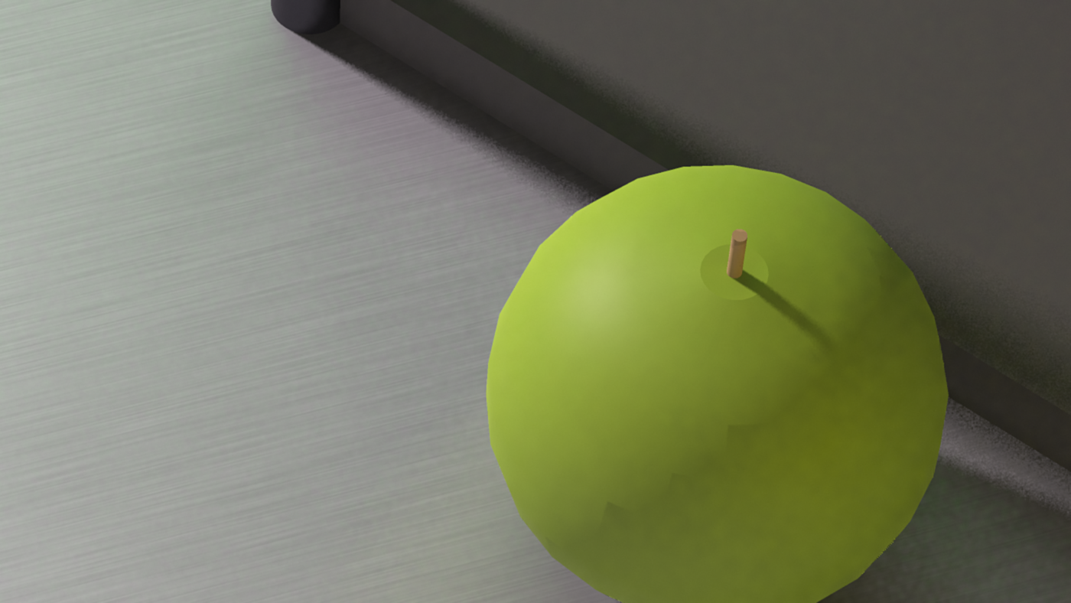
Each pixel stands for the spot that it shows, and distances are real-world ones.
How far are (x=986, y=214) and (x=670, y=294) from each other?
0.332 feet

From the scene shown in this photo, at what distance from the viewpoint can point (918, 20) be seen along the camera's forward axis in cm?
83.7

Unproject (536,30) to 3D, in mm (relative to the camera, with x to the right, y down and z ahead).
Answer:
(0, -50, 831)

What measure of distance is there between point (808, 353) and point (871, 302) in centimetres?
1.7

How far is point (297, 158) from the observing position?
831 millimetres

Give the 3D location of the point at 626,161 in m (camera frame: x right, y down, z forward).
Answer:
(0.016, -0.026, 0.820)

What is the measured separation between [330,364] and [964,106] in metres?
0.126

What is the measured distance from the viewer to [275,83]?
84.0 centimetres

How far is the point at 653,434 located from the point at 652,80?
0.117m

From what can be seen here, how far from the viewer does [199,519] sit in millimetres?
785

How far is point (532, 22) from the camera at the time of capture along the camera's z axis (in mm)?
832

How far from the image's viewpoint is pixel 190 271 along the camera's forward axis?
81.5cm

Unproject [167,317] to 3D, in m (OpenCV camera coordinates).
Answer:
(-0.066, 0.003, 0.809)

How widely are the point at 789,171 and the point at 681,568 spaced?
10.6 centimetres

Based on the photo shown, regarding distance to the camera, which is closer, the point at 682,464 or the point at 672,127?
the point at 682,464

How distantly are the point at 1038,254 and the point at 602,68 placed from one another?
8.7cm

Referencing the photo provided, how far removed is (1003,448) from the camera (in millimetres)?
802

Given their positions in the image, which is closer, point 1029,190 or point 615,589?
point 615,589

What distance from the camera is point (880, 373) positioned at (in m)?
0.734

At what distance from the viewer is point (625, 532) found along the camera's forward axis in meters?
0.735

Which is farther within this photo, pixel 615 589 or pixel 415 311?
pixel 415 311
